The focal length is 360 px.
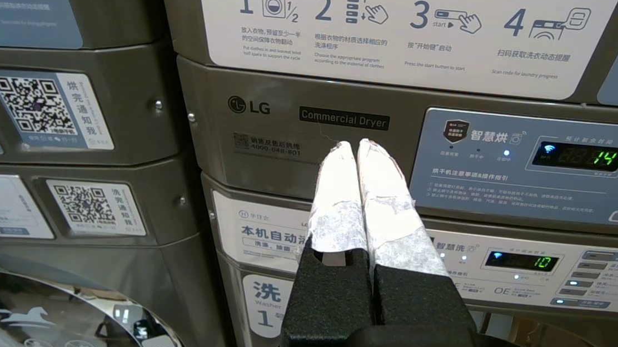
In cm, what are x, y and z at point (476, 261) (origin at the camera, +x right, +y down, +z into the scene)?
(18.0, 9.4, 37.9)

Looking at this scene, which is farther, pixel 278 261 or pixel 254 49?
pixel 278 261

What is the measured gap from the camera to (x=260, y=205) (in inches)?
15.38

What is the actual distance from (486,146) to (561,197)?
3.68 inches

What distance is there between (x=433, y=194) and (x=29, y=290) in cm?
64.1

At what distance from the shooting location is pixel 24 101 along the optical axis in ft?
1.21

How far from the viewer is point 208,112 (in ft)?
1.11

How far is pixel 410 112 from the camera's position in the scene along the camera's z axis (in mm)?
291

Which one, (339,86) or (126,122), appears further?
(126,122)

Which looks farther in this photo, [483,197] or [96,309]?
[96,309]

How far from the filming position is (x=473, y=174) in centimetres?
31.6

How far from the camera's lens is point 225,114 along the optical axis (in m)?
0.33

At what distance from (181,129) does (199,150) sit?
0.152ft

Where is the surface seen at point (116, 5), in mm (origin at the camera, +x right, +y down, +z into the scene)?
(-168, -148, 321)

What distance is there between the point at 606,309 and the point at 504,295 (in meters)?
0.12

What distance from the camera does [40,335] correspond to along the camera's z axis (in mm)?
679

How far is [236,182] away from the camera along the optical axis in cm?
37.9

